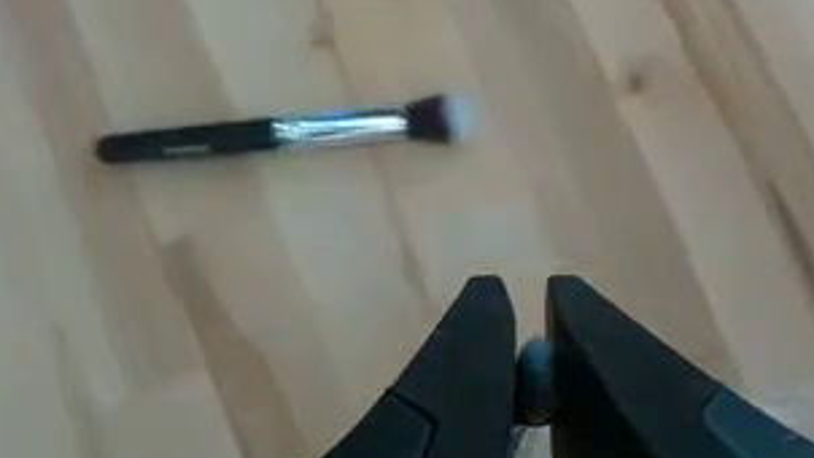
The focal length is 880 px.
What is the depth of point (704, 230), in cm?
32.5
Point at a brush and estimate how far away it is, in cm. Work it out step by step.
Position in the image: (437, 122)
Edges: (97, 142), (474, 116)
Size in pixels = √((474 − 97)² + (142 − 116)²) = 378 px
True size ≈ 13.9 cm
Depth = focal length × true size / size in pixels = 880 × 13.9 / 378 = 32.4 cm
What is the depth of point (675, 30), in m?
0.335
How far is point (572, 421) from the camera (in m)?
0.090
